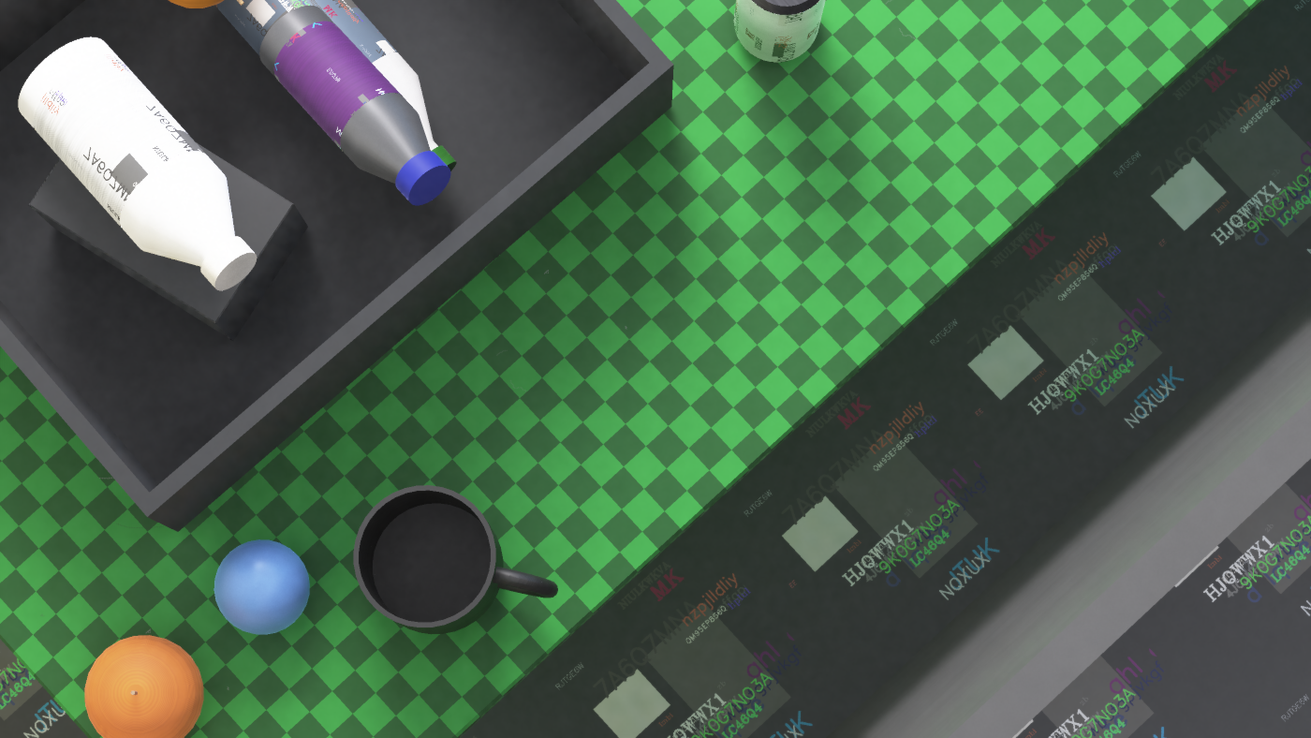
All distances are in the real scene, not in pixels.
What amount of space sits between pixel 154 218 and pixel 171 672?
0.27 metres

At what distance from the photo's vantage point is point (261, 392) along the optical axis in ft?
6.30

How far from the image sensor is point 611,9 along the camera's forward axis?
183.0cm

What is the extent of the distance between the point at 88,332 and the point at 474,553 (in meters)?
0.27

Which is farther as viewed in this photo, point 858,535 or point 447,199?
point 858,535

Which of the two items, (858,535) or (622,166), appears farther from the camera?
(858,535)

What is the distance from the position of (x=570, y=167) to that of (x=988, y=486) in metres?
0.79

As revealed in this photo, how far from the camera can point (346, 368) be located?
186.9 cm

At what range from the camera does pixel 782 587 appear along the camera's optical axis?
253.6 cm

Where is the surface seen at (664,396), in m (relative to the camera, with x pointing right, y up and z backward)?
(0.005, -0.017, -1.923)

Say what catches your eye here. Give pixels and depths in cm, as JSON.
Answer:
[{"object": "ball", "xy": [261, 586], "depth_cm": 185.1}, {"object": "mug", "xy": [434, 561], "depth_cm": 190.6}]

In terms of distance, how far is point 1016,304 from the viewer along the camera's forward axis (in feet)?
8.41

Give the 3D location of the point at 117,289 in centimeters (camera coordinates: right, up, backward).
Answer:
(-33.0, 4.9, -192.7)

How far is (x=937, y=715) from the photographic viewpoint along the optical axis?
5.386 feet

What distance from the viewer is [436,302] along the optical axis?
1.91 metres

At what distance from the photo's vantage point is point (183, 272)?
1846 millimetres

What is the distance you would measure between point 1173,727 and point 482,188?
88.3 centimetres

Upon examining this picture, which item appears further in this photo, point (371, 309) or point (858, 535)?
point (858, 535)
